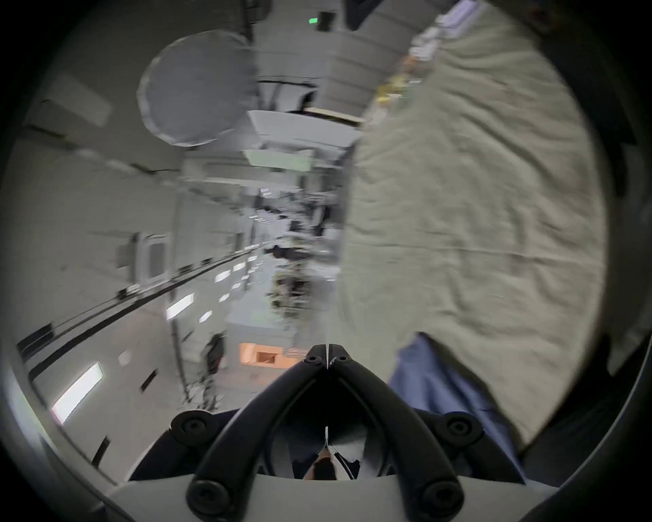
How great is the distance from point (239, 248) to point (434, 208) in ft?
28.158

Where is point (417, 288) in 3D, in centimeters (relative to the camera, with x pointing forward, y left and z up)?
(43.3, -22.1, -6.3)

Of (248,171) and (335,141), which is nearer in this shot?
(335,141)

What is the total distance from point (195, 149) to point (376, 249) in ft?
25.507

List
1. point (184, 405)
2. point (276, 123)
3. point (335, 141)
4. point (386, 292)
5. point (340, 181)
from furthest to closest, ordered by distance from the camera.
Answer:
point (184, 405) > point (340, 181) > point (335, 141) > point (276, 123) > point (386, 292)

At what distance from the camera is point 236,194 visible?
707.9cm

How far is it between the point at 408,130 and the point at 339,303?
87.9 centimetres

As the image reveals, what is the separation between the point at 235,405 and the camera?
5765mm

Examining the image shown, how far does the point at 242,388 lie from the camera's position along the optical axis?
6.212m

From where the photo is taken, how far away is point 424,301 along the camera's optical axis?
0.399 metres

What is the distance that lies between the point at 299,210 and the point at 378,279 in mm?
3775

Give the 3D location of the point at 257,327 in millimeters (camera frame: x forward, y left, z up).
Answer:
(7032, 2683, -2575)

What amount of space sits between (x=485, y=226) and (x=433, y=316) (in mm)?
210

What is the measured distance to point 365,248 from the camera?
0.795m

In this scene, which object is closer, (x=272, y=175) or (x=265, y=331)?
(x=272, y=175)

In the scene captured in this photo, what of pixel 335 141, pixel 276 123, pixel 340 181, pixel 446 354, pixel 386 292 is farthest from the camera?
pixel 340 181

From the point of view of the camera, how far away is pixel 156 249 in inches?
101.68

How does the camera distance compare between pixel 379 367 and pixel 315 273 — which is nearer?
pixel 379 367

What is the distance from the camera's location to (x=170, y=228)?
521.7 cm

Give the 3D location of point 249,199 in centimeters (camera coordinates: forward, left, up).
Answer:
(734.6, 315.9, 257.6)

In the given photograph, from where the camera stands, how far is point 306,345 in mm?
5208

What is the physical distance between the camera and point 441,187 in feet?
1.243

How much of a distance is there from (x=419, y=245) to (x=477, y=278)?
0.630 feet
